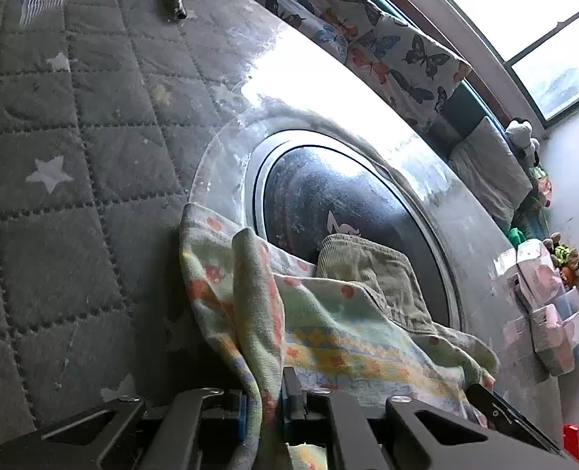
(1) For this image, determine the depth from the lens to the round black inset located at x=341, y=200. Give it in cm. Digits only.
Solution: 31.3
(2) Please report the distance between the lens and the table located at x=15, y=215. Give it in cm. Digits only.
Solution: 13.6
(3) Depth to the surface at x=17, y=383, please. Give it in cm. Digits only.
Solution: 10.5
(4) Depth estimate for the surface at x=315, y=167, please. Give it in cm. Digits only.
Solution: 31.3
